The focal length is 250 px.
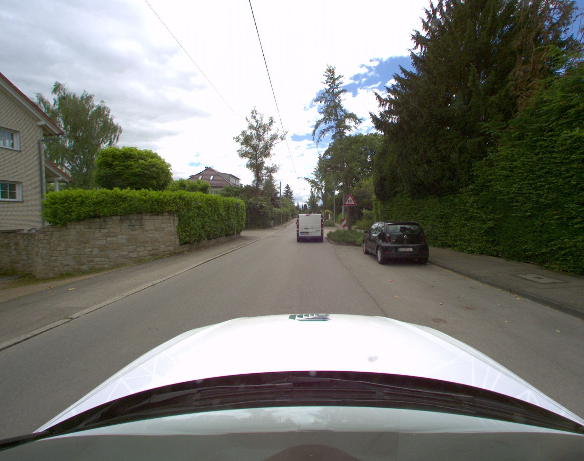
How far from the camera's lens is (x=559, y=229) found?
557 centimetres

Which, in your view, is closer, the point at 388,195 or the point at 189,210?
the point at 189,210

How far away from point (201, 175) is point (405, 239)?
44719mm

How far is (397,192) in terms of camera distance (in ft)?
52.8

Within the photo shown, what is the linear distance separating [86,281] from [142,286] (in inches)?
68.7

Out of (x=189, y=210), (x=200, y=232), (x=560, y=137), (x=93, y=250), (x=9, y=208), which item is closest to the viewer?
(x=560, y=137)

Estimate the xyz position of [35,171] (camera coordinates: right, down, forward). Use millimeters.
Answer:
(-16616, -3834, 17142)

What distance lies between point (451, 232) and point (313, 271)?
258 inches

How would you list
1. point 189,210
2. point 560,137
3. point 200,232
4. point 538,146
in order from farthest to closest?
point 200,232 → point 189,210 → point 538,146 → point 560,137

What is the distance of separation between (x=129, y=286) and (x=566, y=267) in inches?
413

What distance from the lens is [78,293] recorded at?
5.87m

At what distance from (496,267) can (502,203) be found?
2102mm

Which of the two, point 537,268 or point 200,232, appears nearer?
point 537,268

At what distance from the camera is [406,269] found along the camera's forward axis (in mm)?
7424

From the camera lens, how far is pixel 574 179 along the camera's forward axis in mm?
5093

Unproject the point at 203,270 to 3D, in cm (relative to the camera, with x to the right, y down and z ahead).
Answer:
(-286, 127, 837)

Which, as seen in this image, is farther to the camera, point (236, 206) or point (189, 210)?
point (236, 206)

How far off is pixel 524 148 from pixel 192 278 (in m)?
9.71

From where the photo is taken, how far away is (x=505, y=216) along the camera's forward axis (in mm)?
7164

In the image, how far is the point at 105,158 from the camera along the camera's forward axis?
1092 cm

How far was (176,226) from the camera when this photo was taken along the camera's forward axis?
11.8m

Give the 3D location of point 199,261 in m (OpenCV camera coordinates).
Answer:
(-3.59, 1.17, 10.06)

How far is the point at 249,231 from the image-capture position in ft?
104
